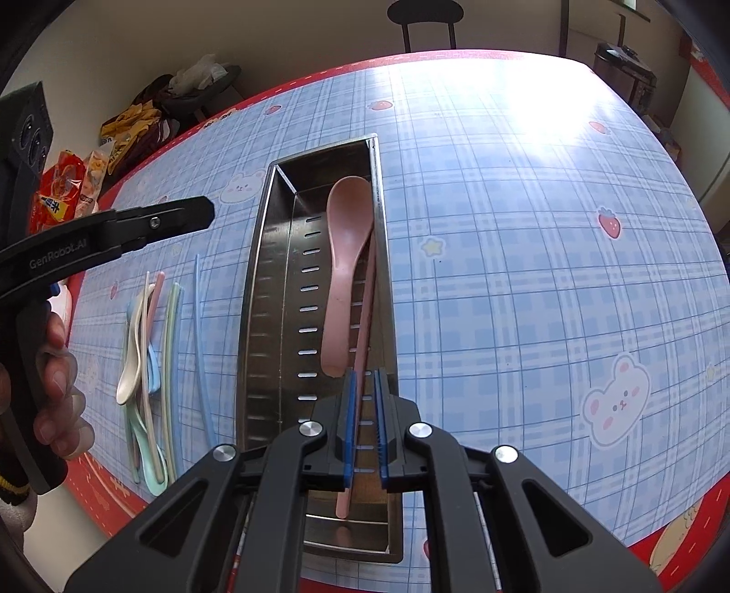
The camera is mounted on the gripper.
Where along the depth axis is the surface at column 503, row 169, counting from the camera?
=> 20.3 cm
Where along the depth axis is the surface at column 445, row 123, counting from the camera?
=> 23.9 cm
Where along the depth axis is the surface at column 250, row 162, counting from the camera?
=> 29.9 cm
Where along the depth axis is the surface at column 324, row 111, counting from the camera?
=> 29.9 cm
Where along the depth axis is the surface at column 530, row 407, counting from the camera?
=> 14.3 cm
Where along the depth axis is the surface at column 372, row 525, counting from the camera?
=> 13.9 cm
